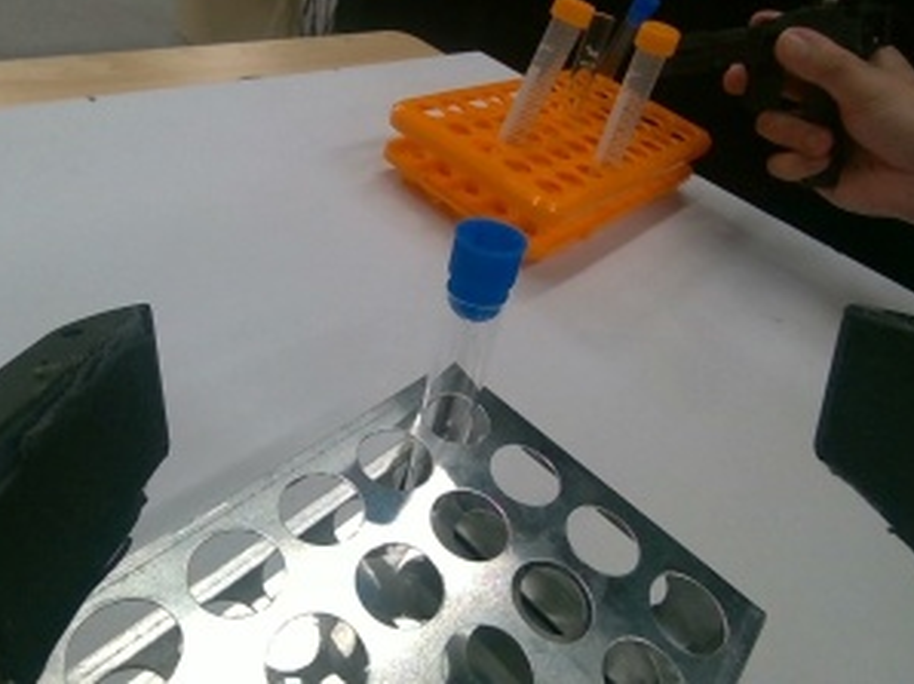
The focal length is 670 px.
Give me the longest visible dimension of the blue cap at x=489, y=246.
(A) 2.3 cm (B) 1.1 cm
(A)
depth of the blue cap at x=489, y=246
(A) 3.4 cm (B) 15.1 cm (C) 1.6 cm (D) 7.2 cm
(B)
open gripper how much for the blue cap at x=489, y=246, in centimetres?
1.4 cm
